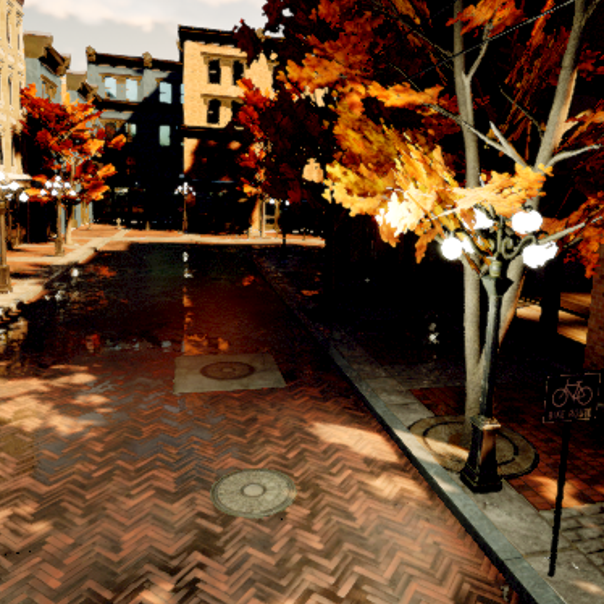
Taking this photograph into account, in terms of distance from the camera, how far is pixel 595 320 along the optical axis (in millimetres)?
9771

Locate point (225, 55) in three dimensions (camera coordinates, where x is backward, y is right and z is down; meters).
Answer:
(-37.85, -5.75, -18.68)

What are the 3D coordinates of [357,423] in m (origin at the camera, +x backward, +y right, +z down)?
(-8.49, 0.92, 1.93)

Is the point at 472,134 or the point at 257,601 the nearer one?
the point at 257,601

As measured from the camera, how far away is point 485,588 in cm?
511

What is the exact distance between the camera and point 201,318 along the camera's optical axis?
1471 cm

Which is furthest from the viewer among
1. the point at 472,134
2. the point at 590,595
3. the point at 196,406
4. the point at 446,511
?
the point at 196,406

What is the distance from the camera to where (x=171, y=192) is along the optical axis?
51.2 metres

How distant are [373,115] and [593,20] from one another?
5.01 m

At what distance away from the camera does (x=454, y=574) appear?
529 centimetres

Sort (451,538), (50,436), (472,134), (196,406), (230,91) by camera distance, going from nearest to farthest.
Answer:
(451,538) → (472,134) → (50,436) → (196,406) → (230,91)

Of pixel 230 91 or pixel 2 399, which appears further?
pixel 230 91

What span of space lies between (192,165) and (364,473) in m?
35.7

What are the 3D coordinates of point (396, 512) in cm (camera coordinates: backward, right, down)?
(-624, 112, 244)

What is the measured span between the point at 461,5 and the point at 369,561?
6920mm

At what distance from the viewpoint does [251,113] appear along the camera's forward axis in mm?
34043

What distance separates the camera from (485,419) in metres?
6.30

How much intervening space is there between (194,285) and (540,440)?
14243 millimetres

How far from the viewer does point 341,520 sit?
608 cm

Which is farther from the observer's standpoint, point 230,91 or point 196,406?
point 230,91

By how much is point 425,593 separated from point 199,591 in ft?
6.89

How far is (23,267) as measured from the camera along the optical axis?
21.5 meters

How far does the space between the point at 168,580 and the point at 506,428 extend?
17.5ft
